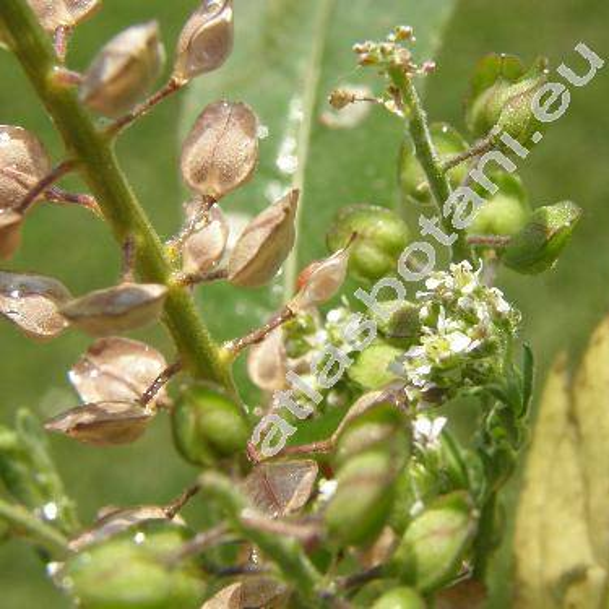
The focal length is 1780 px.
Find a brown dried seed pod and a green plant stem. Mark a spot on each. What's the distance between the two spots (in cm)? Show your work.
Brown dried seed pod: pixel (116, 309), depth ~ 8.5 cm
Green plant stem: pixel (427, 155), depth ~ 9.7 cm
Offset across the image ~ 1.7 cm
Depth offset = 9.7 - 8.5 = 1.2 cm
Straight-line distance = sqrt(offset across the image**2 + depth offset**2) = sqrt(1.7**2 + 1.2**2) = 2.1 cm
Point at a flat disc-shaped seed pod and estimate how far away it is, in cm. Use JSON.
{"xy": [103, 423], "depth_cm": 9.0}
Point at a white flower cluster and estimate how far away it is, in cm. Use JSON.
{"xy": [460, 332], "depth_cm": 9.5}
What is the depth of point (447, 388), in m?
0.10
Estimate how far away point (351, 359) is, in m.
0.10
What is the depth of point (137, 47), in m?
0.08
